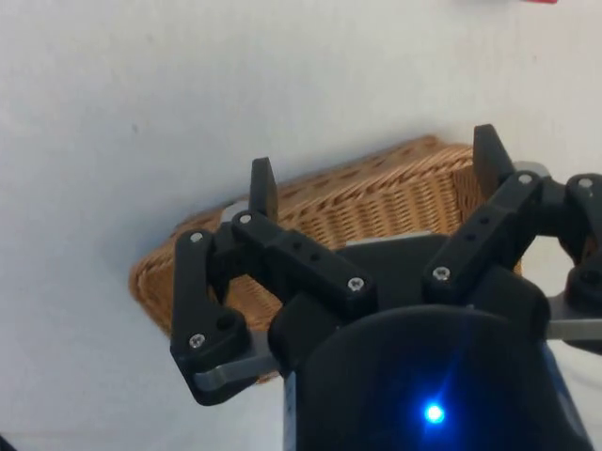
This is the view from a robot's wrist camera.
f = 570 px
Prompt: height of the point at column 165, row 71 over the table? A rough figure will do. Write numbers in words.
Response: zero millimetres

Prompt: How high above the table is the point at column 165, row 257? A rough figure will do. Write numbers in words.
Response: sixty-seven millimetres

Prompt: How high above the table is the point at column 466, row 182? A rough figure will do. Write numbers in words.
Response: twenty-six millimetres

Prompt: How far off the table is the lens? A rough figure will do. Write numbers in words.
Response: three hundred ninety-three millimetres

